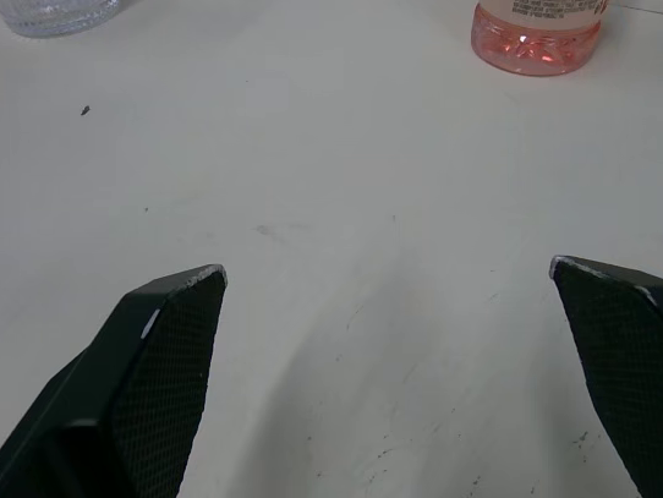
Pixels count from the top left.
1. What is the distance between the camera and the juice bottle near (546, 6), in centimetres? A rough figure will do.
Approximately 21 cm.
2. Is the point at (40, 3) less than 40 cm away from where the picture was taken? True or false?
True.
3. Is the point at (352, 487) at less than 8.1 cm from the camera? True or false?
False.
4. Next, the distance between the point at (301, 460) and the juice bottle near (546, 6). [centimetres] A rough figure will do.
Close to 21 cm.
